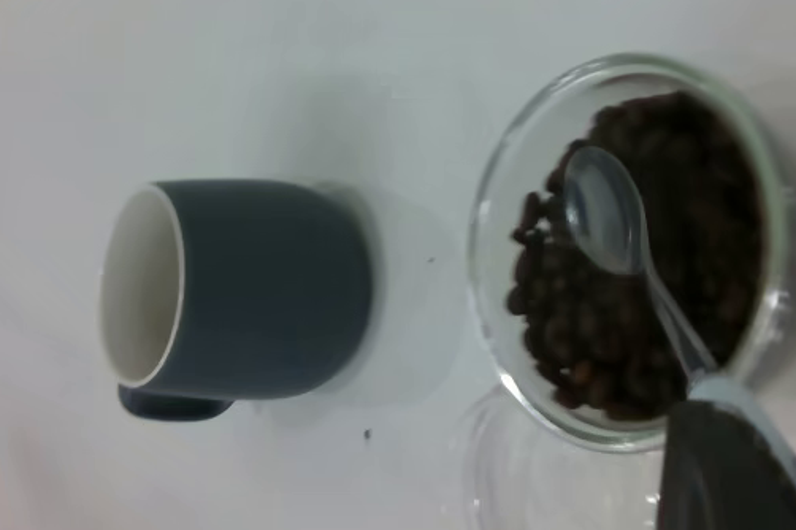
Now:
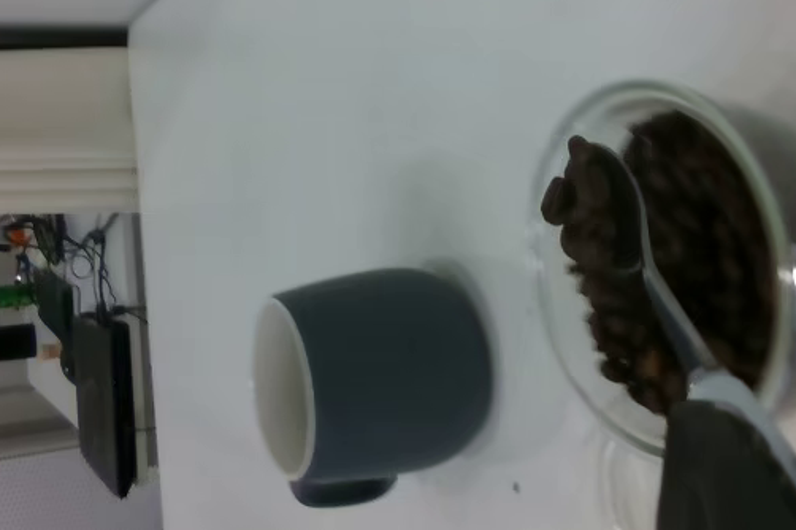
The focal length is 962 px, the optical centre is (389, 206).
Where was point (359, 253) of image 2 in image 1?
[237, 156]
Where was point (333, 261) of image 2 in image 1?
[203, 158]
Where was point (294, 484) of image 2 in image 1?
[124, 390]
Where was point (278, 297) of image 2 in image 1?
[161, 186]
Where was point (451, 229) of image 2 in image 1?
[357, 154]
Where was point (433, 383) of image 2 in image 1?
[312, 313]
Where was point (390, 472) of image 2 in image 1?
[240, 396]
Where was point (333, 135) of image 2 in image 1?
[235, 23]
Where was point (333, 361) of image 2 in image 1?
[214, 268]
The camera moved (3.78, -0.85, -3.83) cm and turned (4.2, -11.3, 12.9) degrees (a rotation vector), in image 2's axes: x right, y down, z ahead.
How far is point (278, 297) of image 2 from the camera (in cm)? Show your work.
Same point in image 1: (161, 186)
Lens distortion: small
Corrected for the turn = (161, 186) rotated by (-4.2, 11.3, -12.9) degrees = (362, 285)
Shift in x = 362 − 278 = 84 px
Pixels from centre = 362 − 389 = -27 px
Depth = (focal length × move right − pixels from centre × move ahead) / shift = (962 × 3.78 − (-27) × (-3.83)) / 84 = (3636.36 − 103.41) / 84 = 3532.95 / 84 = 42.1 cm
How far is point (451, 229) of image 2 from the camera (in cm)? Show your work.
Same point in image 1: (357, 154)
Lens distortion: small
Corrected for the turn = (357, 154) rotated by (-4.2, 11.3, -12.9) degrees = (544, 211)
Shift in x = 544 − 451 = 93 px
Pixels from centre = 544 − 389 = 155 px
Depth = (focal length × move right − pixels from centre × move ahead) / shift = (962 × 3.78 − 155 × (-3.83)) / 93 = (3636.36 − (-593.65)) / 93 = 4230.01 / 93 = 45.5 cm
